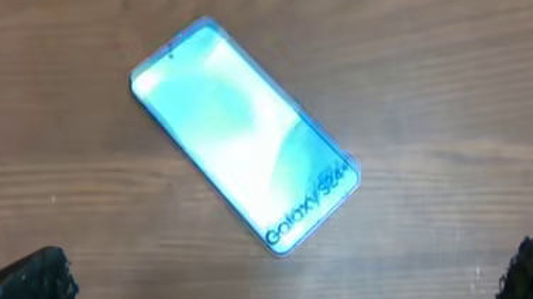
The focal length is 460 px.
fingertip-to-phone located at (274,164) distance:
0.20 meters.
